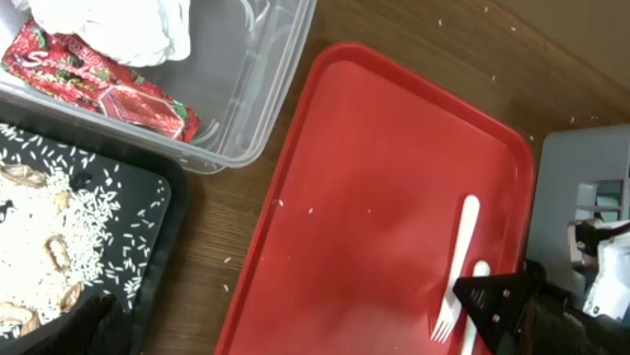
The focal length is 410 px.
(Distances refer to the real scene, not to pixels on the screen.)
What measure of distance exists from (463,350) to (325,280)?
17.4cm

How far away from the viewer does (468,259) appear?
0.44m

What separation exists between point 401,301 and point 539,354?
0.33 meters

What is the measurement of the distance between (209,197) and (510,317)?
252 mm

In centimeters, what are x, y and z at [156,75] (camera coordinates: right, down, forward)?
(-12.7, -8.2, 33.1)

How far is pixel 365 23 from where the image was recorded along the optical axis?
16.38 inches

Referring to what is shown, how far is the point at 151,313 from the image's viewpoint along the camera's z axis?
32.1cm

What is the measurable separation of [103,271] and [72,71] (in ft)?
0.49

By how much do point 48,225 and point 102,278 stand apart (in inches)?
2.09

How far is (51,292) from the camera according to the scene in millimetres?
293

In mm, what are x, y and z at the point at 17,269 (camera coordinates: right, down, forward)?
(-205, 63, 287)

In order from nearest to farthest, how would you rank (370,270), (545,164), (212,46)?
1. (212,46)
2. (370,270)
3. (545,164)

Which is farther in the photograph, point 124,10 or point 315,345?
point 315,345

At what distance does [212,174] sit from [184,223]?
46 millimetres

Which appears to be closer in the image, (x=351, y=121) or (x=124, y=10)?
(x=124, y=10)

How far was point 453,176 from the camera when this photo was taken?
441 millimetres

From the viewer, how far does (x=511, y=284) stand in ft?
1.03

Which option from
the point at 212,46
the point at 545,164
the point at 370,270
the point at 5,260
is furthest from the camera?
the point at 545,164

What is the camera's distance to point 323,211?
380mm

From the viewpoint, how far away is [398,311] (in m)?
0.40

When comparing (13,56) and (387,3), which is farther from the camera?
(387,3)

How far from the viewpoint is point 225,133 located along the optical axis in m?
0.35

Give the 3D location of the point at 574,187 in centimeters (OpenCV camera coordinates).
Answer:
(29.4, 1.1, 45.4)
